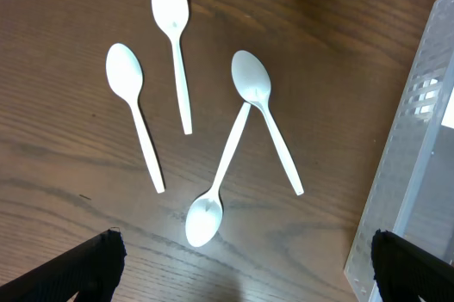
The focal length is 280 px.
<question>Estimate how much forward motion is left before the fingertips come level with the white spoon at (125, 77).</question>
<answer>23.0 cm more.</answer>
<question>what sideways move puts the gripper in line with the white spoon at (125, 77)?</question>
<answer>It's 12.8 cm to the left.</answer>
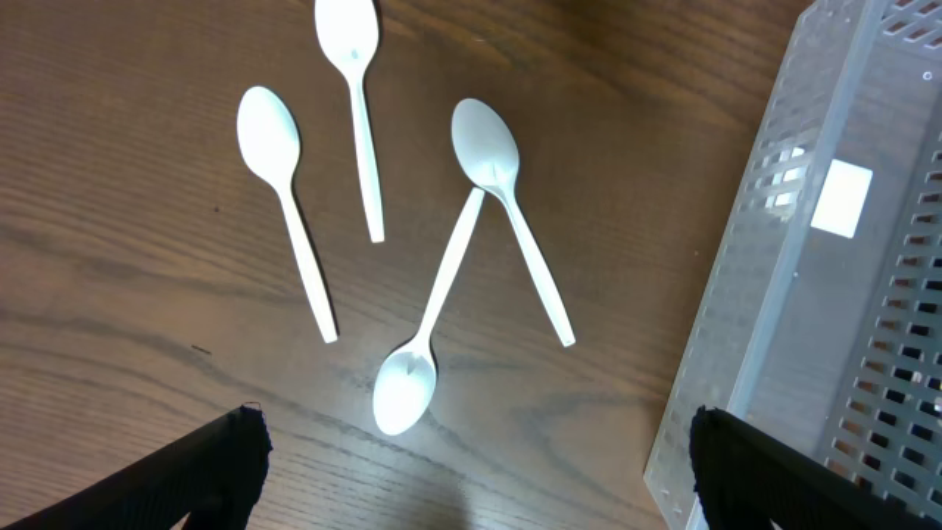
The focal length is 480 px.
<question>Estimate how much forward motion is left before the fingertips come level with the white spoon at (482, 139).</question>
<answer>23.2 cm more.</answer>
<question>what sideways move puts the gripper in line with the white spoon at (482, 139)?</question>
<answer>It's 0.5 cm to the right.</answer>
